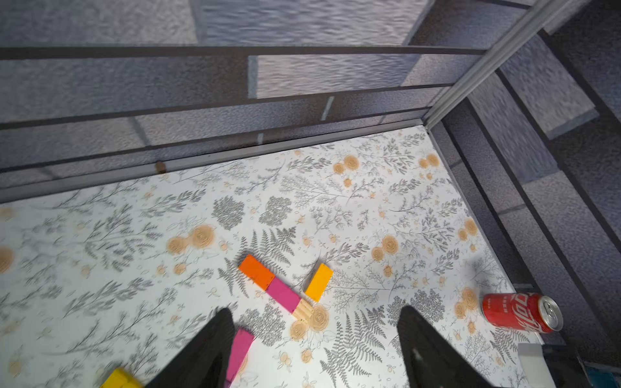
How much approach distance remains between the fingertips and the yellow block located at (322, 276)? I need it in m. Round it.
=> 0.24 meters
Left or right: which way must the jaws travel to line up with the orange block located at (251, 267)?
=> left
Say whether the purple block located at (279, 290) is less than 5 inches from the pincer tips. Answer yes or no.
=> no
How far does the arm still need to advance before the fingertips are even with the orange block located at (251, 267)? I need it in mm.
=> 225 millimeters
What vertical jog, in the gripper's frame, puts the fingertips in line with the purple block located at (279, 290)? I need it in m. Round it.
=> 0.23 meters down
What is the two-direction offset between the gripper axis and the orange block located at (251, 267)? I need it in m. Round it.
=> 0.11 meters to the left, then 0.19 meters down
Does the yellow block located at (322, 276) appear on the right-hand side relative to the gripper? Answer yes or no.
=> yes
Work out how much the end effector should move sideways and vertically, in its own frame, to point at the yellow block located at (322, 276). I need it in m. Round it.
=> 0.02 meters to the right, then 0.23 meters down
